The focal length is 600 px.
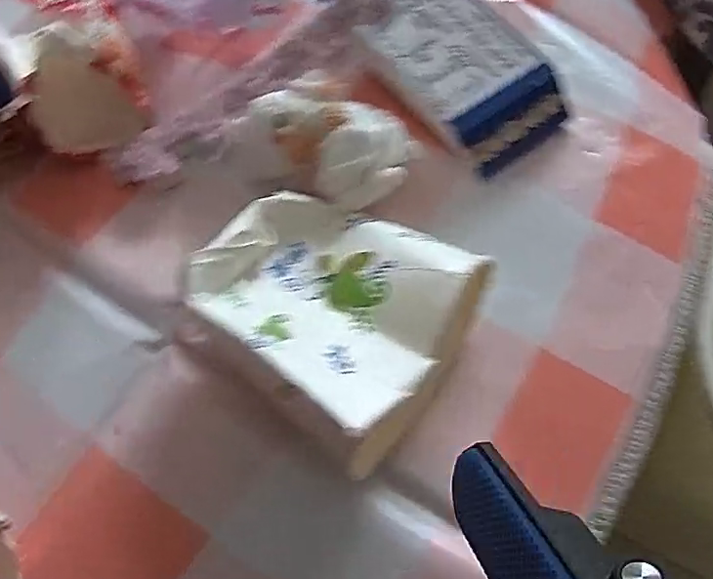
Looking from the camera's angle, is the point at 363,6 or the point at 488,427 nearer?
the point at 488,427

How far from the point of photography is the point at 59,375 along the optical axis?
203 millimetres

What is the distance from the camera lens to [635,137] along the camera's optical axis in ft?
0.752

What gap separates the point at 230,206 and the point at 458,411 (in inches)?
4.51

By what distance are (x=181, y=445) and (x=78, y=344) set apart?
2.32 inches

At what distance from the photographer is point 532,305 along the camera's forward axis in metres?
0.203

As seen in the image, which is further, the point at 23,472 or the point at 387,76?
the point at 387,76

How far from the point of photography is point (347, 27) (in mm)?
230

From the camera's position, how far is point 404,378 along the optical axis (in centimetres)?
15.5

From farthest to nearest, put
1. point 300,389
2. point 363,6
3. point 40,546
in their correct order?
point 363,6 → point 40,546 → point 300,389

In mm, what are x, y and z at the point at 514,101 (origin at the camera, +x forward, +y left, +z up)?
(220, -64, 71)

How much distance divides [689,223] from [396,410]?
0.476 feet

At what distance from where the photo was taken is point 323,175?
0.209 metres

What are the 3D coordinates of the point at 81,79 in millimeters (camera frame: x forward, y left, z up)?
(217, 109, 87)

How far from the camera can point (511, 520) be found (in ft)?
0.298

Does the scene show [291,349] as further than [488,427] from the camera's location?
No

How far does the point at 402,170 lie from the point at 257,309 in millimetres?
78

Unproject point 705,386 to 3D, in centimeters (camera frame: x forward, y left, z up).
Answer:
(19.2, -13.0, -3.4)

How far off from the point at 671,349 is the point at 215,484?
0.163 m

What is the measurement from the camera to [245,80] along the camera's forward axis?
0.233 meters

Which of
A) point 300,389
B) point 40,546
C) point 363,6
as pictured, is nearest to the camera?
point 300,389

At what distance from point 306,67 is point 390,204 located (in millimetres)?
66

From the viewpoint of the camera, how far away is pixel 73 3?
21.4 centimetres
